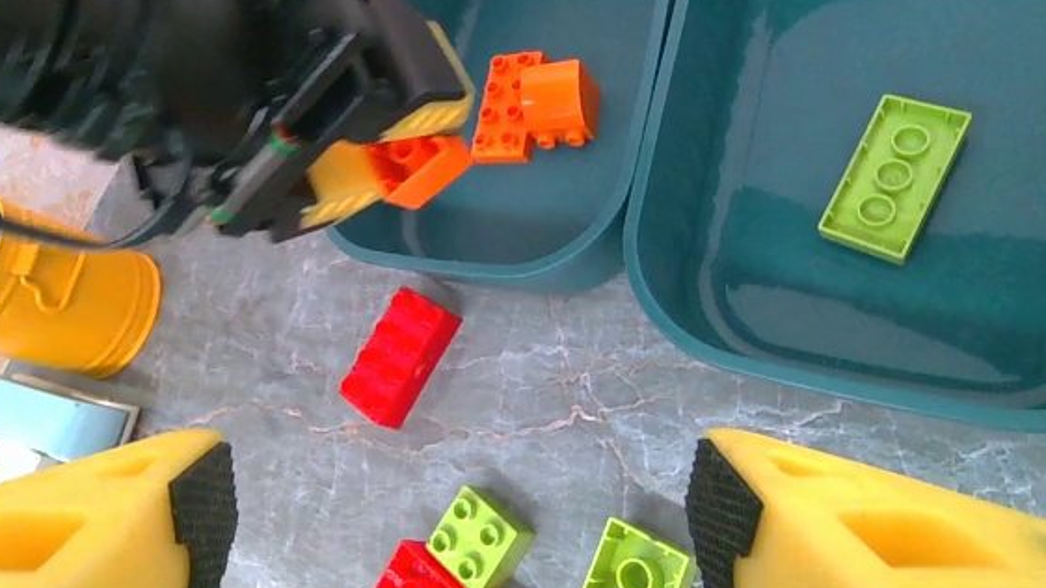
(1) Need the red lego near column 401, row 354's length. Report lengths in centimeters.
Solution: Roughly 6.3 centimeters.
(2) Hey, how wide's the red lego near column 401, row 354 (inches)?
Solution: roughly 1.4 inches
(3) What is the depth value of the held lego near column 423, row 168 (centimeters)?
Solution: Its depth is about 27.6 centimeters.
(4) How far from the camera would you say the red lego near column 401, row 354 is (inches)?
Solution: Roughly 14.0 inches from the viewpoint.
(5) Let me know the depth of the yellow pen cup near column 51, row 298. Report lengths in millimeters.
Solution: The camera is 428 millimeters from the yellow pen cup near column 51, row 298.
